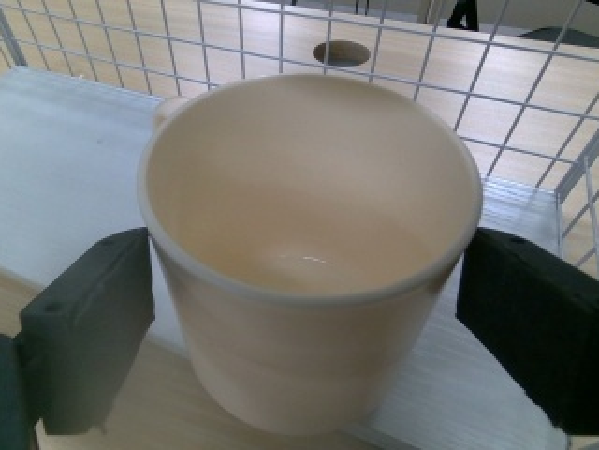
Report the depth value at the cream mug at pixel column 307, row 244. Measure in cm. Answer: 17.5
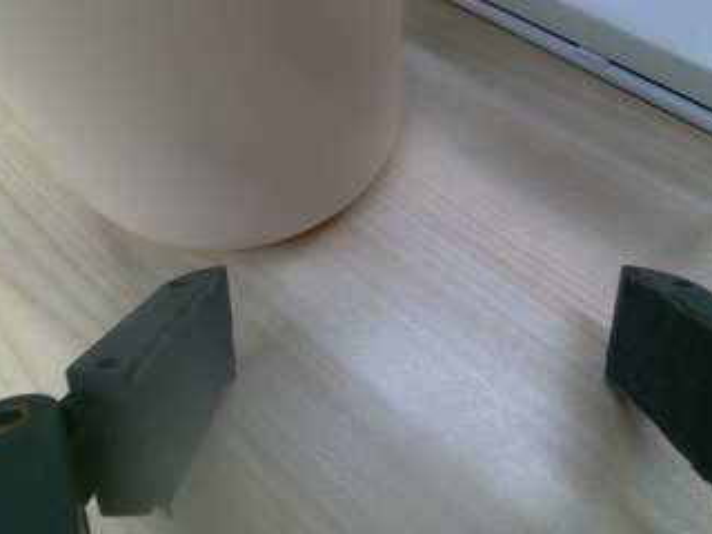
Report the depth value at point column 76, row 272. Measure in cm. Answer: 12.5
